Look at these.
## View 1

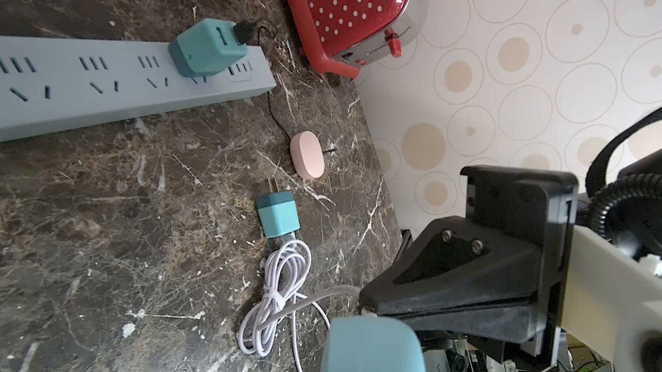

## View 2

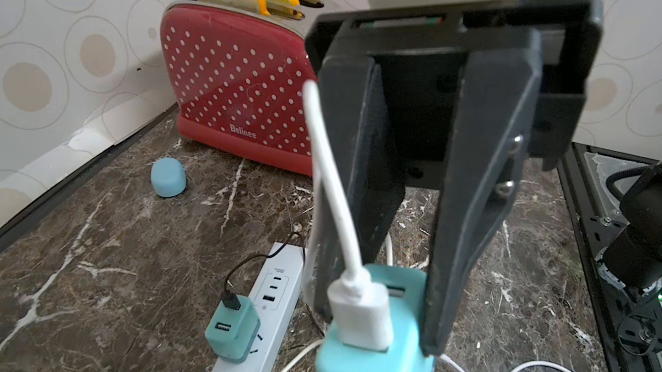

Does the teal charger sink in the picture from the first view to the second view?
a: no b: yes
b
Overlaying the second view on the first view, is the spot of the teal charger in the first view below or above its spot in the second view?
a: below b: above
b
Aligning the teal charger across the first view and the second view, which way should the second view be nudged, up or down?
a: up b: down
a
